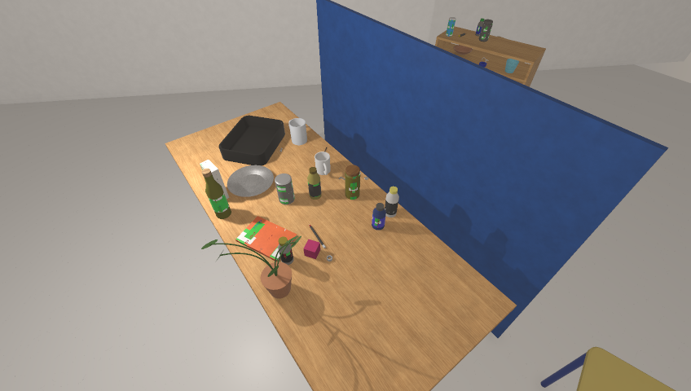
How distant is the plate at (250, 181) from the surface at (288, 270)? Round it. Say it as you would aloud.
fifty-six centimetres

How distant is the bottle at (314, 183) from the surface at (261, 335)? Round it. Say it as you would aloud.
ninety-five centimetres

How distant is the surface at (149, 270) from the surface at (507, 139)? Round it. Say it as you would aloud.
two hundred seven centimetres

How distant is the surface at (337, 228) from the surface at (231, 267)? Round it. Say it as you would aloud.
one hundred five centimetres

How far away does the surface at (261, 335) sit from the point where this was shot? Round it. Say it as you would aloud.
one hundred seventy-four centimetres

Say whether the plate at (250, 181) is located less than 73 centimetres from the camera that shot this. Reply YES or NO.
NO

How far does the camera sit from the bottle at (314, 183)? Round it. Say it as you would aloud.
one hundred thirty-one centimetres

Find the depth of the surface at (149, 270). Round it. Say it as you would aloud.
two hundred one centimetres

